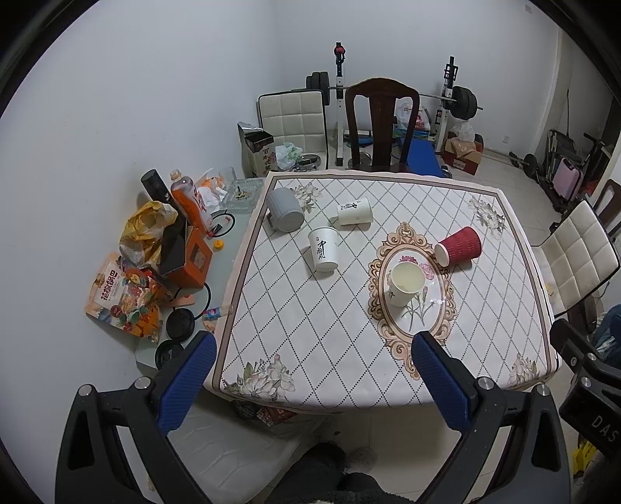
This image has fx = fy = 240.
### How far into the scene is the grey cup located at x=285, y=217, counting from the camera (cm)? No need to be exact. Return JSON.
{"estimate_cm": 63}

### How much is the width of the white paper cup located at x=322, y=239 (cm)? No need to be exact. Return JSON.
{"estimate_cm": 6}

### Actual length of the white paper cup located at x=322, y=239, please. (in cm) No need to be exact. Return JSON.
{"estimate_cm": 11}

